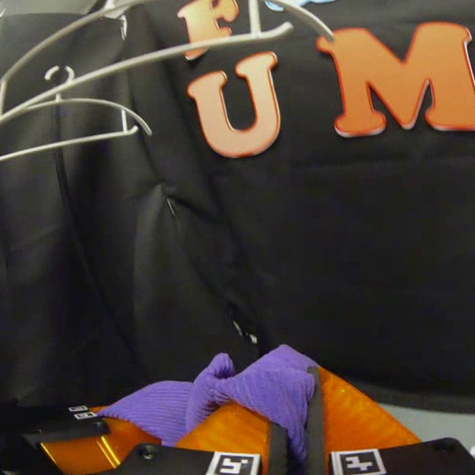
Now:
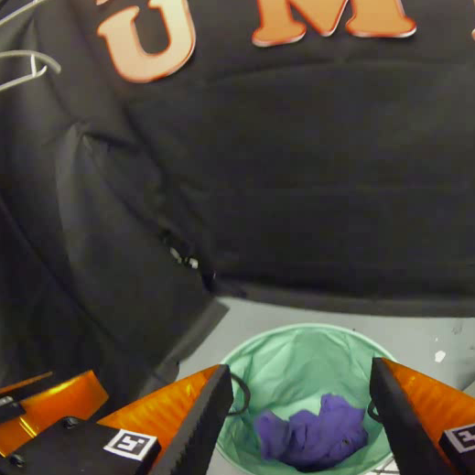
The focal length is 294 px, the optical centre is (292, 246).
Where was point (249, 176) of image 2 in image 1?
[322, 265]
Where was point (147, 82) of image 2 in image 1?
[233, 158]
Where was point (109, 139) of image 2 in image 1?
[191, 206]
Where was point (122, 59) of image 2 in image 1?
[210, 128]
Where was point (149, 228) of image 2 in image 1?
[217, 297]
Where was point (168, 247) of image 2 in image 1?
[232, 320]
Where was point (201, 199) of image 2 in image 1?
[273, 280]
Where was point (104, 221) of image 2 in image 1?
[175, 283]
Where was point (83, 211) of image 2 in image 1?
[156, 269]
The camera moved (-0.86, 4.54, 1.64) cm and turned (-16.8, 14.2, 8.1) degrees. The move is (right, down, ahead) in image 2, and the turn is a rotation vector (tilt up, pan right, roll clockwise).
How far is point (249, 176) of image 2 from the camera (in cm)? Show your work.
In image 1: (322, 265)
Lens distortion: too large to triangulate
Depth by eye ≈ 80.0 cm
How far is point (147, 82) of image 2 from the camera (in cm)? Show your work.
In image 1: (233, 158)
Lens distortion: too large to triangulate
Depth by eye ≈ 64.3 cm
